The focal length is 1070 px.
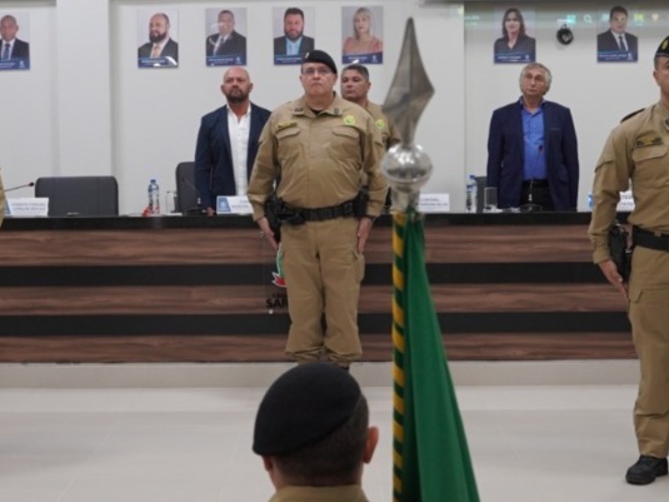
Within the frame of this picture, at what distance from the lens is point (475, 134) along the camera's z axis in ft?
27.8

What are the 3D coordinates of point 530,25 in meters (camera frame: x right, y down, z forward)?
(1.51, -1.74, 8.41)

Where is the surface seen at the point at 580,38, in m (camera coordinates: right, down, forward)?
(1.90, -1.65, 8.44)

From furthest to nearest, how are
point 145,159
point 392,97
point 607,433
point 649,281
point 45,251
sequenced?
point 145,159 > point 45,251 > point 607,433 > point 649,281 > point 392,97

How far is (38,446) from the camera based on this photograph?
4.42 m

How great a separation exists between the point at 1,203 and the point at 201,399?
1792 mm

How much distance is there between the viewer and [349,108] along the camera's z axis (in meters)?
5.01

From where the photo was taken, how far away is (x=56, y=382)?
5755 mm

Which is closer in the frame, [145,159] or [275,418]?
[275,418]

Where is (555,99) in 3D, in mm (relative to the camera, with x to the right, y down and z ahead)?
(1718, -1178, 8469)

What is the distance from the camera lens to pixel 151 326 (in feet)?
18.9

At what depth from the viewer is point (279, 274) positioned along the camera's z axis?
221 inches

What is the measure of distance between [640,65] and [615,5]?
50cm

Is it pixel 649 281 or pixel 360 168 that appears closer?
pixel 649 281

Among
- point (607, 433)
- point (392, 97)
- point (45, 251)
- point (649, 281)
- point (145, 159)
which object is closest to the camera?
point (392, 97)

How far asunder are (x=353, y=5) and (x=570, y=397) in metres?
4.08

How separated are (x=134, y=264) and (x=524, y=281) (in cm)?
212

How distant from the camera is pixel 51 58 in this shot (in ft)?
27.5

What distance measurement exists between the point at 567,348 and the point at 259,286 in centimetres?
170

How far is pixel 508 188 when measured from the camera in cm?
670

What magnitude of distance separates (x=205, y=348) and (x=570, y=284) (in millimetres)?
2006

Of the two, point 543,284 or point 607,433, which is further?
point 543,284

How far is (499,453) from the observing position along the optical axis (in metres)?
4.28
